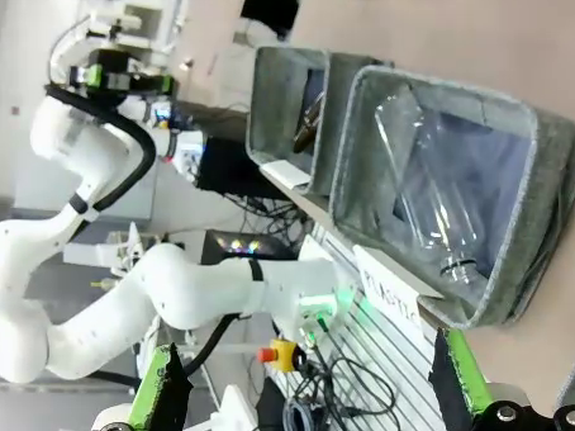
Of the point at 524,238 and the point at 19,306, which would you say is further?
the point at 19,306

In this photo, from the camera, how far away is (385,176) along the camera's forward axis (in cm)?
62.5

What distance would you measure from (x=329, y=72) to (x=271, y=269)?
0.456 m

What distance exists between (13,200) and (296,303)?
18.725ft

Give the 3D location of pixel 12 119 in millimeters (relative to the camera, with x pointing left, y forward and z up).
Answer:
(3396, 4927, 1217)

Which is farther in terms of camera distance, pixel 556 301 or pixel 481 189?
pixel 481 189

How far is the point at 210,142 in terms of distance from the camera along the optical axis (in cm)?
185.9

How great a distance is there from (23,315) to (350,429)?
680 millimetres

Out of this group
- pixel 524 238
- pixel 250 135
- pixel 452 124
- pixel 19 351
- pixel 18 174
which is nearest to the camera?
pixel 524 238

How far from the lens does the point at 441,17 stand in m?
0.574

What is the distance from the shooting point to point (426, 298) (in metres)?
0.461

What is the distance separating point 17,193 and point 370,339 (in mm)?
5817

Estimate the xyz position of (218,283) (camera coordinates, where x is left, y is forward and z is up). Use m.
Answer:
(0.131, 0.861, -0.128)

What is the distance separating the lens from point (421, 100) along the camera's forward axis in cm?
57.7

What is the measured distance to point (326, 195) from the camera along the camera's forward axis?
0.686 m

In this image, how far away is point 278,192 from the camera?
2033 millimetres

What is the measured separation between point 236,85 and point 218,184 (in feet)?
2.571

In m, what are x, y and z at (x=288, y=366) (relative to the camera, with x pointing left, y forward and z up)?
(-0.001, 1.064, -0.361)

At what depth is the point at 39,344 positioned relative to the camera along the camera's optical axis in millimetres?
713

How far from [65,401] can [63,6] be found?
4264mm

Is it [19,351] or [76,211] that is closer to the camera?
[19,351]

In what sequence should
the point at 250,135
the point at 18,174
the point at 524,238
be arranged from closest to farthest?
the point at 524,238 < the point at 250,135 < the point at 18,174

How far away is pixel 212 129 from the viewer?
1979 millimetres
